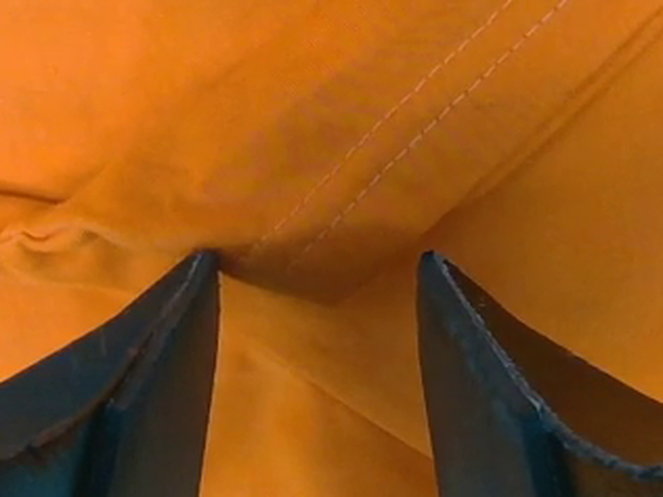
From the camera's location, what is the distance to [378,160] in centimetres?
15.3

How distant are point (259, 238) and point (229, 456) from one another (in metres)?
0.06

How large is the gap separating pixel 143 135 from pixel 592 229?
0.09 metres

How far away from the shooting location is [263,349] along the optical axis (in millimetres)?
175

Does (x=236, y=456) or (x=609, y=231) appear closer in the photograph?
(x=609, y=231)

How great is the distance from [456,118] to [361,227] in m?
0.03

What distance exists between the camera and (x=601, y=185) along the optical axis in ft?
0.51

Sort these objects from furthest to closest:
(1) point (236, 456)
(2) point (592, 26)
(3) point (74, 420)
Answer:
(1) point (236, 456)
(2) point (592, 26)
(3) point (74, 420)

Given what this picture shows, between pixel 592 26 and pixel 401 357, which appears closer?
pixel 592 26

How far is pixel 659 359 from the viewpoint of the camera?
0.16 metres

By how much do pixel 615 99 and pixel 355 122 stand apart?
4.7 centimetres

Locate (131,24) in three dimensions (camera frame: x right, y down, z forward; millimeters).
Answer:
(-41, -45, 163)

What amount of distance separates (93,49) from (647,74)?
0.11 metres

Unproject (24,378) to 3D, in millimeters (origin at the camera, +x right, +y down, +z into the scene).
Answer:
(-34, 14, 92)

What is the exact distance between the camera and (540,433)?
0.07 meters

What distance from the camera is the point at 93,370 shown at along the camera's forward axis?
94mm

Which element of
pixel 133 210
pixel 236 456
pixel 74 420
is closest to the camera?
pixel 74 420

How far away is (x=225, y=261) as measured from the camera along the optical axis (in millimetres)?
165

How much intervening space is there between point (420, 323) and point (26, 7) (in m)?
0.10

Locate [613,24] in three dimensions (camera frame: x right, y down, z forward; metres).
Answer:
(0.049, -0.039, 0.140)

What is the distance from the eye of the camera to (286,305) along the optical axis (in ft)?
0.56

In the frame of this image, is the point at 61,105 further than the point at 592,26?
Yes

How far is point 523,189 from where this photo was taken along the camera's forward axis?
0.16 m
